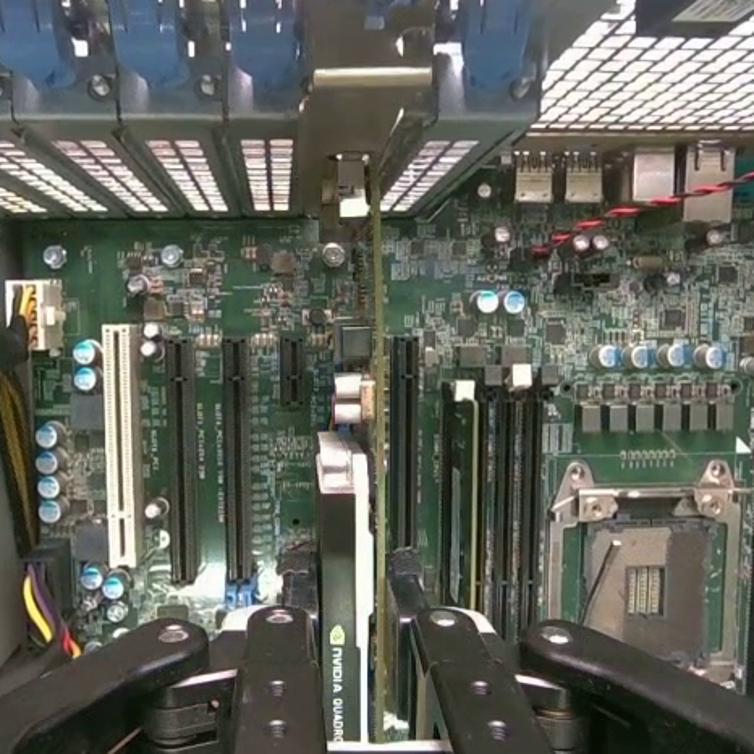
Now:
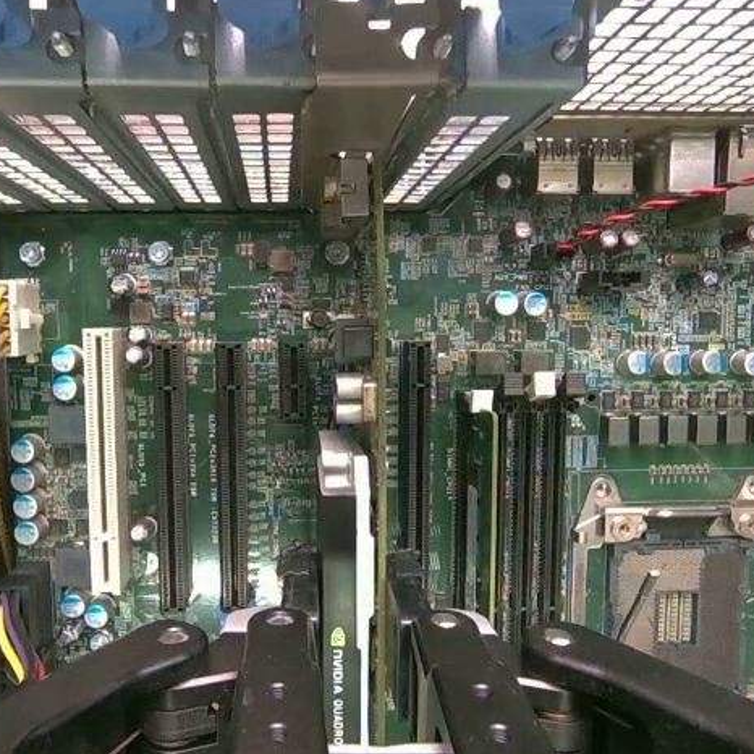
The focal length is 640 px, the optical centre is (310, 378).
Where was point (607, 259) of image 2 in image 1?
[580, 261]
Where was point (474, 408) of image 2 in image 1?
[457, 397]
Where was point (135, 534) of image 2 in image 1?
[148, 513]
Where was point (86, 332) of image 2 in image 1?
[105, 328]
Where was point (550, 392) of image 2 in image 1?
[527, 382]
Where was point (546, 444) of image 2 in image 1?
[524, 431]
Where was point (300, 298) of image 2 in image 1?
[299, 297]
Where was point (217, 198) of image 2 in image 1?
[224, 207]
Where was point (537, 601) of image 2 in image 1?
[517, 575]
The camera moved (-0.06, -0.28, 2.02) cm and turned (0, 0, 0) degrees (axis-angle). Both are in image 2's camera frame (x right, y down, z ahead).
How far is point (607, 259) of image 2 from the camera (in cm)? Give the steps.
Match in image 1: (580, 261)
Lens distortion: small
Without the rotation = (580, 261) rotated by (0, 0, 0) degrees = (580, 261)
Shift in x = 580 − 607 = -27 px
Pixels from centre = 580 − 310 = 270 px
Depth = (focal length × move right − pixels from centre × move ahead) ÷ shift = (640 × (-0.06) − 270 × 2.02) ÷ (-27) = (-38.4 − 545.4) ÷ (-27) = -583.8 ÷ (-27) = 21.6 cm
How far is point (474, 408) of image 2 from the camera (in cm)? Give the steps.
Match in image 1: (457, 397)
Lens distortion: small
Without the rotation = (457, 397) rotated by (0, 0, 0) degrees = (457, 397)
Shift in x = 457 − 474 = -17 px
Pixels from centre = 457 − 310 = 147 px
Depth = (focal length × move right − pixels from centre × move ahead) ÷ shift = (640 × (-0.06) − 147 × 2.02) ÷ (-17) = (-38.4 − 296.94) ÷ (-17) = -335.34 ÷ (-17) = 19.7 cm
